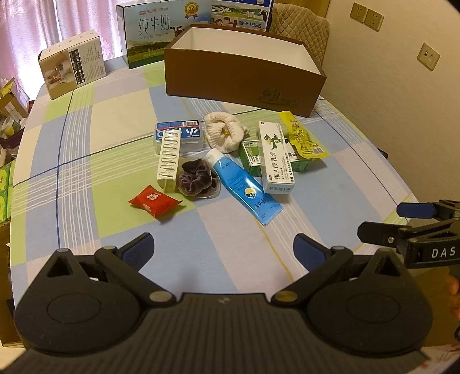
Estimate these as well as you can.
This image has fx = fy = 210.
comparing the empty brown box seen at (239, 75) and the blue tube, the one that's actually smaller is the blue tube.
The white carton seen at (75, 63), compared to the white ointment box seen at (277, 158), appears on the left side in the image.
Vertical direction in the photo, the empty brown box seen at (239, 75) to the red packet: down.
